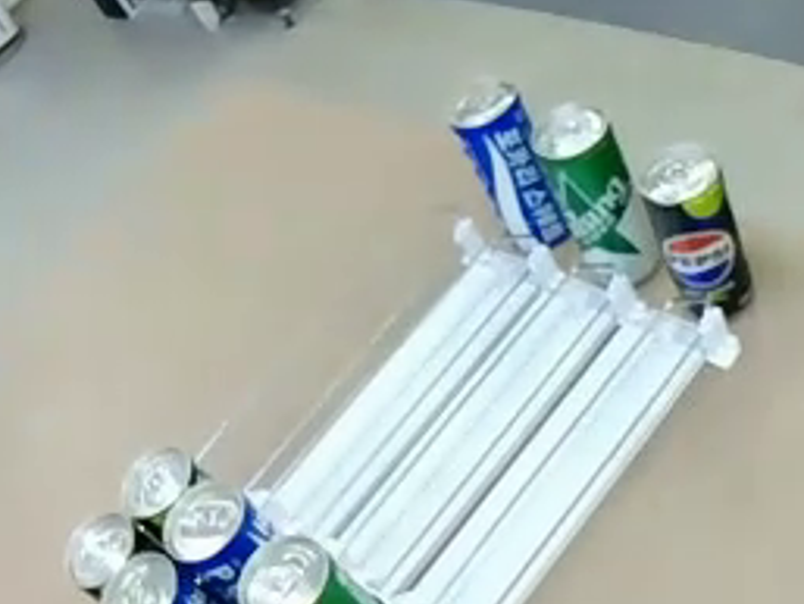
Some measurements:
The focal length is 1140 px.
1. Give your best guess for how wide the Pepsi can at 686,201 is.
A gripper closing on the Pepsi can at 686,201 needs an opening of about 4.6 centimetres.
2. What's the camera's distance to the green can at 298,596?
Relative to the camera, the green can at 298,596 sits at a depth of 54.9 centimetres.
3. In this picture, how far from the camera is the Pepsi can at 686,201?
The camera is separated from the Pepsi can at 686,201 by 66.9 centimetres.
